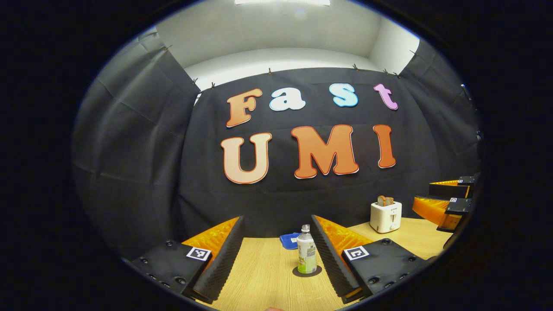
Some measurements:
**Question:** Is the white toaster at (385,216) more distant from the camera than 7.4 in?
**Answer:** yes

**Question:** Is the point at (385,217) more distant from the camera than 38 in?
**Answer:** no

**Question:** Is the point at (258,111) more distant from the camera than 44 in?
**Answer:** no

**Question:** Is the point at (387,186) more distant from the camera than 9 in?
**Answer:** yes

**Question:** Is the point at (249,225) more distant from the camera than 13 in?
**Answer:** yes

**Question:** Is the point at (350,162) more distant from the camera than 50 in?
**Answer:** no

